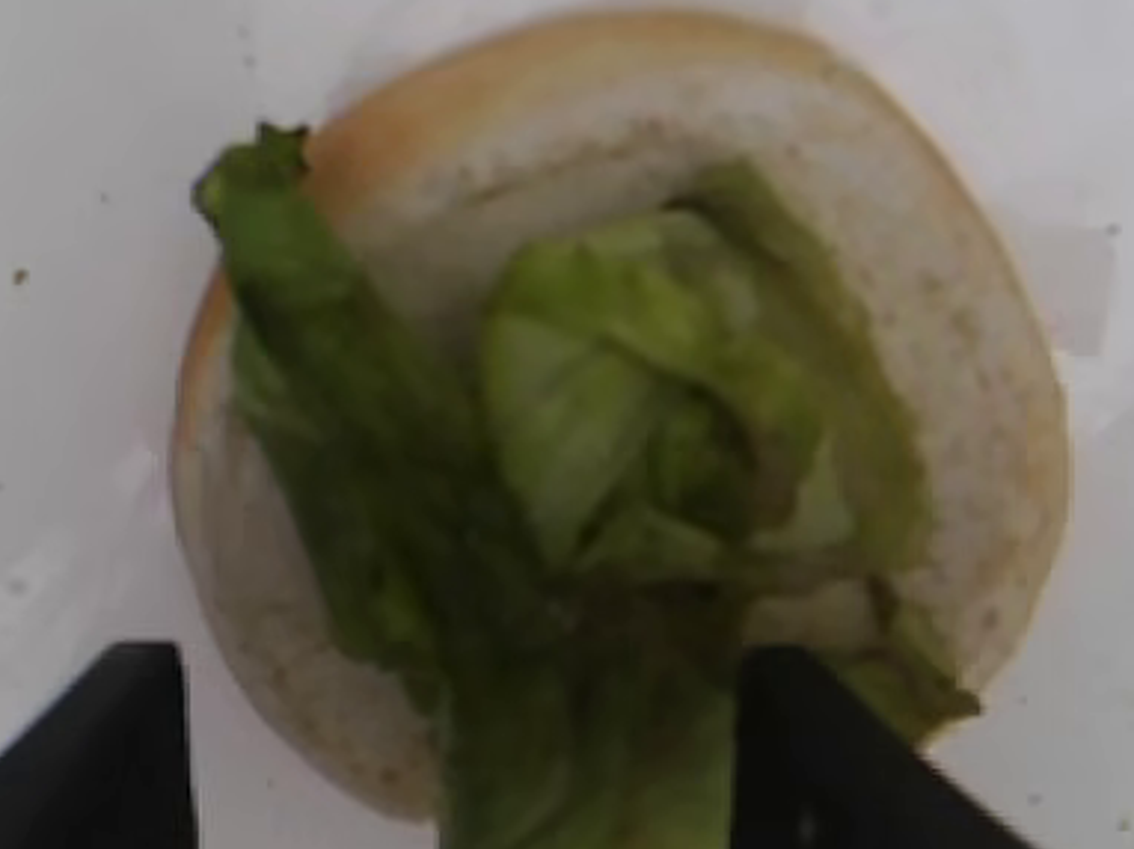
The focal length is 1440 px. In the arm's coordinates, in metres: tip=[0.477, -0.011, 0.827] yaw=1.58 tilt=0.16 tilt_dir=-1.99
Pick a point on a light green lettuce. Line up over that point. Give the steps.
Light green lettuce: pixel (607, 553)
Going straight down, the gripper lands at: (476, 707)
Error right in the image: about 0.011 m
Error up in the image: about 0.011 m
Image right, in the arm's axes = (cos(yaw), sin(yaw)) = (cos(1.58), sin(1.58)) = (-0.009, 1.000)
Image up, in the arm's axes = (-sin(yaw), cos(yaw)) = (-1.000, -0.009)
Move = error right * image right + error up * image up = 0.011 * (-0.009, 1.000) + 0.011 * (-1.000, -0.009) = (-0.011, 0.011) m
Target = tip + move = (0.477, -0.011) + (-0.011, 0.011) = (0.466, 0.000) m
Distance to move = sqrt((-0.011)^2 + 0.011^2) = 0.016 m
Already lined up (within 0.02 m)? 0.016 < 0.02, so yes
